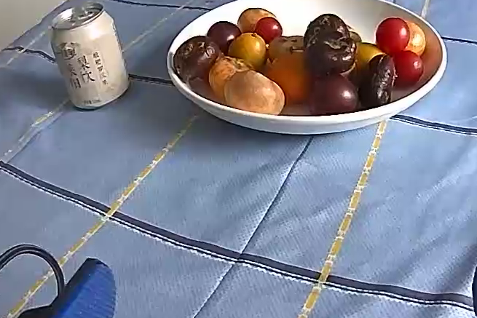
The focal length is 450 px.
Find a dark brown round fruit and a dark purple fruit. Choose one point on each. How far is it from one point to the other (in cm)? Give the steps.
Dark brown round fruit: pixel (197, 55), depth: about 37.0 cm
Dark purple fruit: pixel (335, 94), depth: about 34.0 cm
Gap in the image plane: about 11.9 cm
Depth gap = 37.0 - 34.0 = 3.0 cm
Distance = sqrt(gap in the image plane^2 + depth gap^2) = sqrt(11.9^2 + 3.0^2) = 12.3 cm
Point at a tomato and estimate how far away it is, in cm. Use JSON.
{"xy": [392, 35], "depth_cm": 37.5}
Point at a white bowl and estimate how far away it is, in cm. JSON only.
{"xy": [294, 9], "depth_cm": 50.4}
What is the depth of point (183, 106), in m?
0.402
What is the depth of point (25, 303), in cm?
23.6
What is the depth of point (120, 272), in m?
0.264
